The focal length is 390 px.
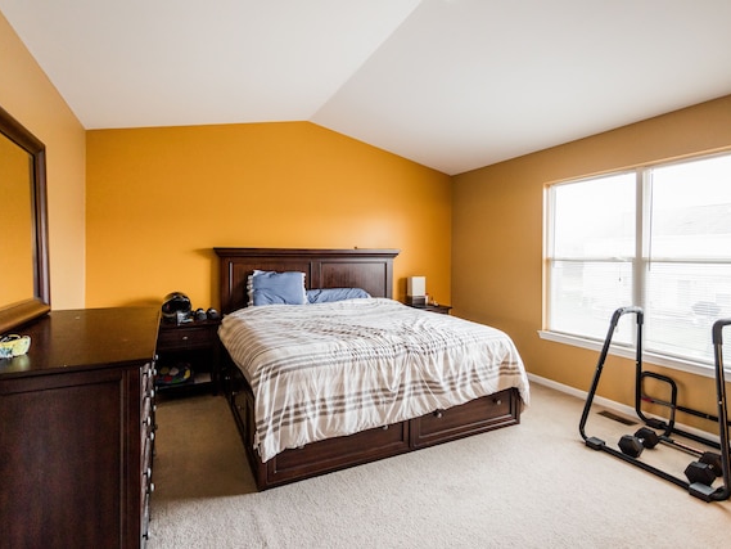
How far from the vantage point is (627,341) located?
3333 millimetres

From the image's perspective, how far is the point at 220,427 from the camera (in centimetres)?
305

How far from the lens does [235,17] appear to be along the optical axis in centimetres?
226

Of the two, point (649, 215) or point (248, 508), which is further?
point (649, 215)

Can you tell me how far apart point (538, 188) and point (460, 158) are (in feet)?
3.39

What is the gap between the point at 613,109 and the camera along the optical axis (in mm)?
3004

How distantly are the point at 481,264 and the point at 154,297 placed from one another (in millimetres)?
3663

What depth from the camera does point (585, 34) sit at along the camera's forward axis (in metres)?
2.26

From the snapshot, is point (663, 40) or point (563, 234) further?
point (563, 234)

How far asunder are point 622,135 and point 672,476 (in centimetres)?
263

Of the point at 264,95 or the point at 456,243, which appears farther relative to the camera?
the point at 456,243

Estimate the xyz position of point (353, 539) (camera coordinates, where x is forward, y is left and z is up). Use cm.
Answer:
(184, 5, -126)

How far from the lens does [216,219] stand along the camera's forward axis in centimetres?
413

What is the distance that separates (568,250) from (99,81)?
4.23m

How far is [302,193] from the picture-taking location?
14.7ft

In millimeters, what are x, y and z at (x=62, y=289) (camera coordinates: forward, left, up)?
(2989, 2277, -116)

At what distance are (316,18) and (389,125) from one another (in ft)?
5.95

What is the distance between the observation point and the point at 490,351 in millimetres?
2842

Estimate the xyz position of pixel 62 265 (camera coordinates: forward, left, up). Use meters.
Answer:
(2.98, 2.27, 0.07)

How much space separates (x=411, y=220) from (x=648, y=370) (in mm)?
3009

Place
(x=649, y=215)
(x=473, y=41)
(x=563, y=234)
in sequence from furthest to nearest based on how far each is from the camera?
(x=563, y=234), (x=649, y=215), (x=473, y=41)

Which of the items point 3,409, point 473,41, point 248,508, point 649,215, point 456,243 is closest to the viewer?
point 3,409

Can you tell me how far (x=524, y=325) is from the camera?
422cm
